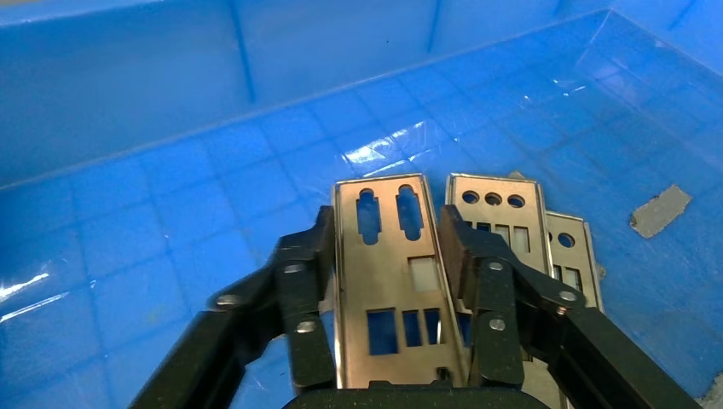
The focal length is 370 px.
Q: Compute the depth of the plate seen at (x=393, y=282) in camera coordinates. Measure in cm.
A: 15.2cm
Q: closer one? the surface at (x=173, y=61) / the surface at (x=355, y=152)
A: the surface at (x=173, y=61)
Q: Distance of the surface at (x=546, y=180) from camera < 10cm?
A: no
